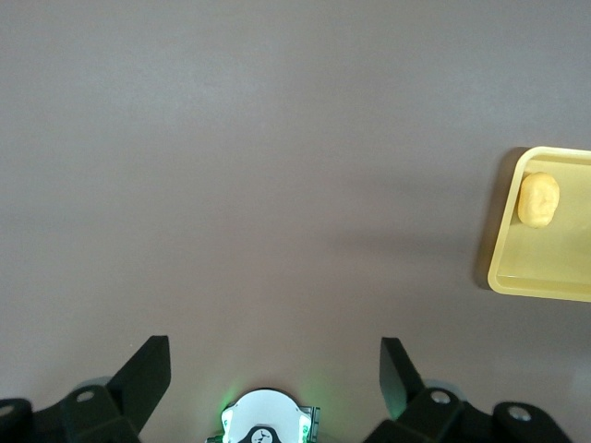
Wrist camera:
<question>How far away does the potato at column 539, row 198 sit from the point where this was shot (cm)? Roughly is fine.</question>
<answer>About 59cm.</answer>
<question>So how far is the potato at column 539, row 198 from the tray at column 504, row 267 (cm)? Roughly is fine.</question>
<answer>About 13cm apart.</answer>
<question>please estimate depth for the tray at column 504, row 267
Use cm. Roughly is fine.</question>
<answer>Maybe 64cm.</answer>
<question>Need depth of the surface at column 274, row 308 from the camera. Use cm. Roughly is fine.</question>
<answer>About 68cm from the camera.</answer>
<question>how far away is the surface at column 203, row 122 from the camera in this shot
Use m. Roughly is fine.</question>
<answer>It's roughly 0.60m from the lens.</answer>
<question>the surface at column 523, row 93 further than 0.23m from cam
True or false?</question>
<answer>True</answer>
